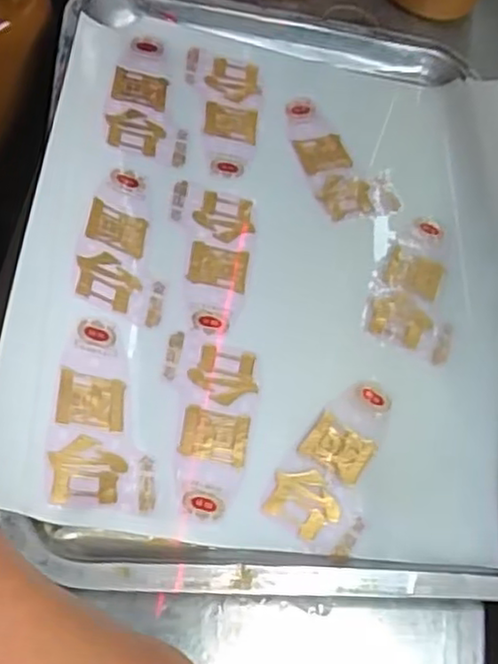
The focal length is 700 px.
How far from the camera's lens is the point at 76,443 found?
0.30 metres

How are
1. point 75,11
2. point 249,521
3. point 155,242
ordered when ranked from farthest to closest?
point 75,11 > point 155,242 > point 249,521

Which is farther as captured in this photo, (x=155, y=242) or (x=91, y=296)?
(x=155, y=242)

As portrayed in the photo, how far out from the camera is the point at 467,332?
37.7cm

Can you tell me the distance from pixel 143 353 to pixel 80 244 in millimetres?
61

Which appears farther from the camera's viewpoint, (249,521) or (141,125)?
(141,125)

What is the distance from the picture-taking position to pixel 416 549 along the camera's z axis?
1.025 ft

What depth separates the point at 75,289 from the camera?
0.33 metres

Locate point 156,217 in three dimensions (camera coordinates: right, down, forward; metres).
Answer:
(-0.049, -0.060, 0.376)

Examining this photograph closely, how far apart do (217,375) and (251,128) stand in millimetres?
163

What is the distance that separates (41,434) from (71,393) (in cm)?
2.5

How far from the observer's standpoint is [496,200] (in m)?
0.41

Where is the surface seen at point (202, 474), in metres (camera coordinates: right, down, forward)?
(-0.021, 0.064, 0.311)

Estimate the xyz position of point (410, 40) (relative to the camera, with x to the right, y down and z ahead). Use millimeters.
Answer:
(105, -189, 475)

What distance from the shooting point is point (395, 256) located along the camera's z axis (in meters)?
0.39

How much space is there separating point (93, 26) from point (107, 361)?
21.1 centimetres

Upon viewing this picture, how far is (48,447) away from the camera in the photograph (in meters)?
0.29

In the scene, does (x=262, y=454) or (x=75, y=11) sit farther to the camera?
(x=75, y=11)

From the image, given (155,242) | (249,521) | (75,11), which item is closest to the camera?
(249,521)

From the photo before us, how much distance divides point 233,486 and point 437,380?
123 millimetres

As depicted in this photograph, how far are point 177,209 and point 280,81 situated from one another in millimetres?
127

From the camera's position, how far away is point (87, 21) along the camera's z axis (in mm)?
409

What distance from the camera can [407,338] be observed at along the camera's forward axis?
1.224 ft
